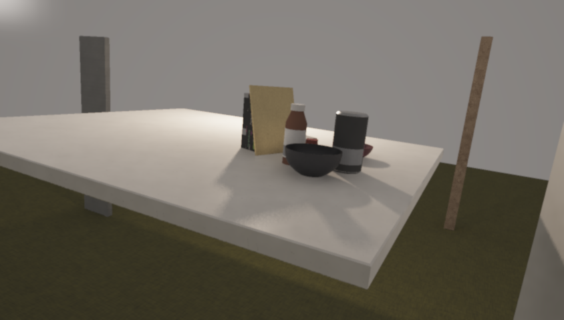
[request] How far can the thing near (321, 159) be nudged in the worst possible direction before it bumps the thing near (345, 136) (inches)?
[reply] 0.2
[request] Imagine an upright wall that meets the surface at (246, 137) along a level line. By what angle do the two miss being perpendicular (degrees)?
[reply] 90
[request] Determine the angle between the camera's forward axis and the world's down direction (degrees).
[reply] 77
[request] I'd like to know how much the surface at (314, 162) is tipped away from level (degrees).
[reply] 79
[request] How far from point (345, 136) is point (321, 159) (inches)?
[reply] 4.0
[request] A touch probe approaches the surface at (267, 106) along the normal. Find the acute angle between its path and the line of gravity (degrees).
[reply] 76
